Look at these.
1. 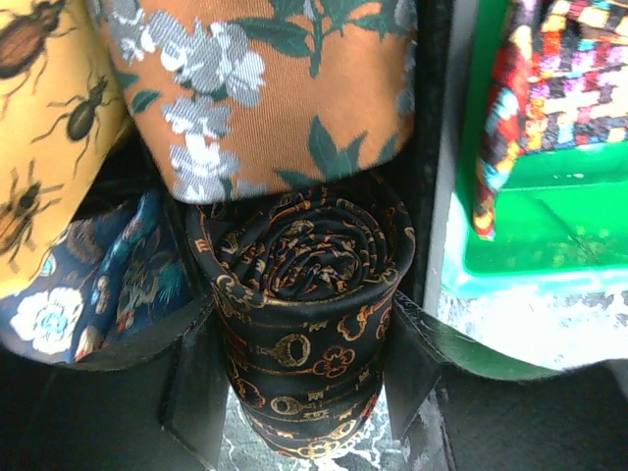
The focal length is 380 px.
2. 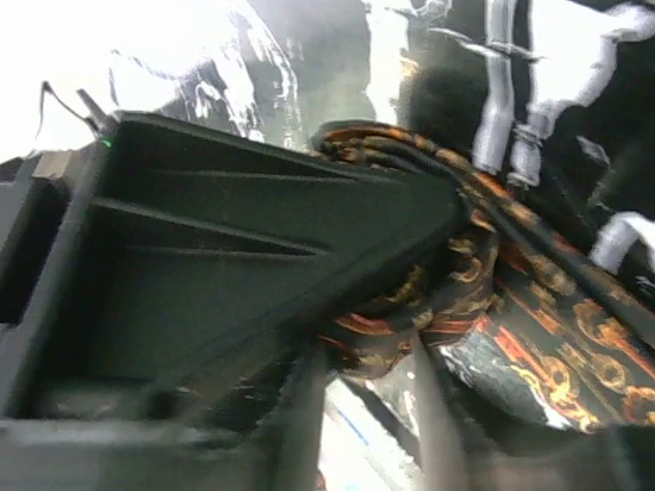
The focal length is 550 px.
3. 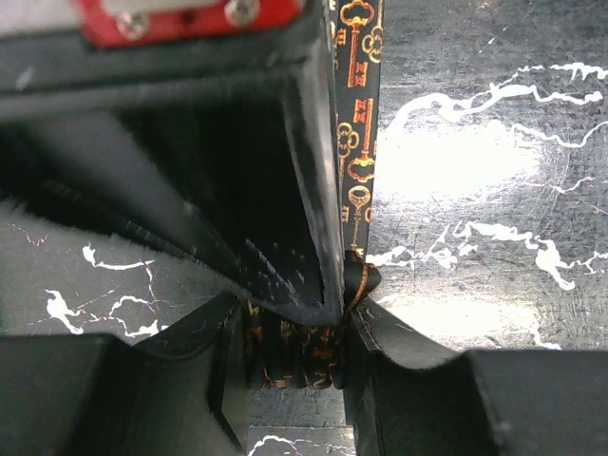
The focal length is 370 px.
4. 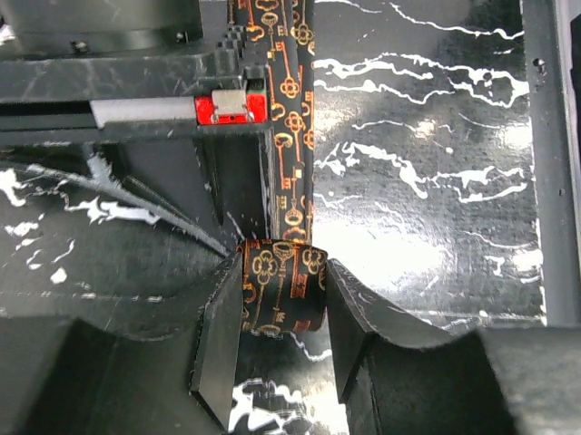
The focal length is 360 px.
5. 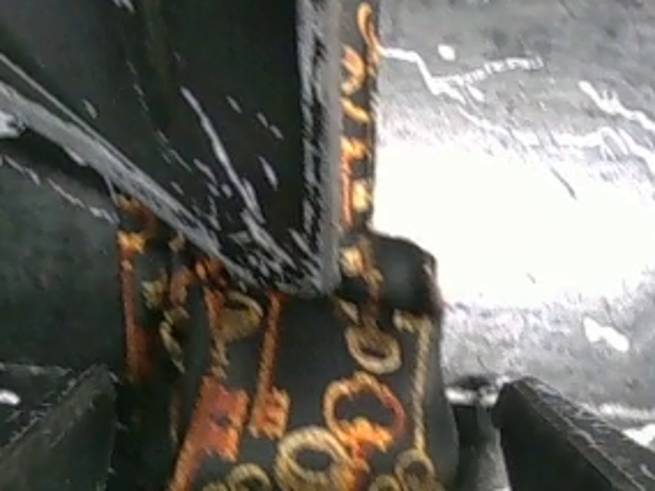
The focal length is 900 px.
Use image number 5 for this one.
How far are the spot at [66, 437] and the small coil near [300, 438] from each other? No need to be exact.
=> approximately 3 centimetres
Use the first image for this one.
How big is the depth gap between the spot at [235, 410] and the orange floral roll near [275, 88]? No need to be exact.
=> approximately 21 centimetres
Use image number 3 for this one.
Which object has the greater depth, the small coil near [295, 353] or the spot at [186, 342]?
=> the small coil near [295, 353]
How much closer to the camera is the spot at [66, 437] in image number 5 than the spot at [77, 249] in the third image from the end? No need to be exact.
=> 4 centimetres
